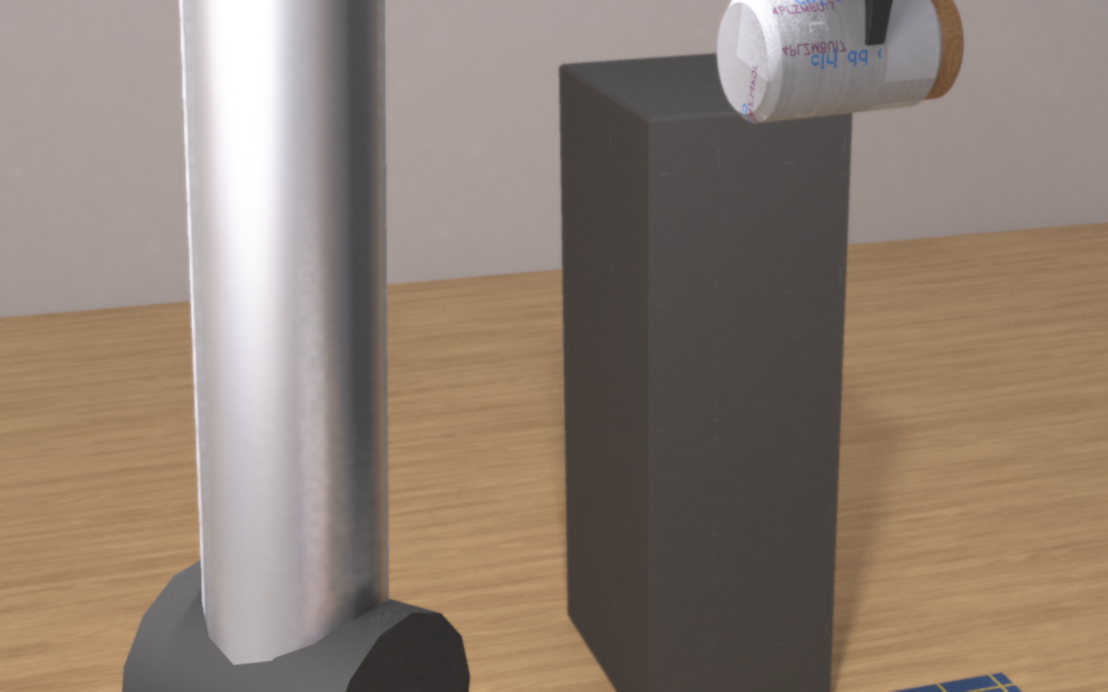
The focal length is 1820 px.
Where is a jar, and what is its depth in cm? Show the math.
Position in the image: (834, 57)
Endpoints: (718, 61), (962, 61)
Apparent span = 962 - 718 = 244 px
True span ≈ 14.4 cm
Distance from the camera = focal length * true span / apparent span = 1820 * 14.4 / 244 = 107.4 cm
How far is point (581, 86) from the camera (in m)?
2.173
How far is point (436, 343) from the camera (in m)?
3.603
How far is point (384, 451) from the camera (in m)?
0.688
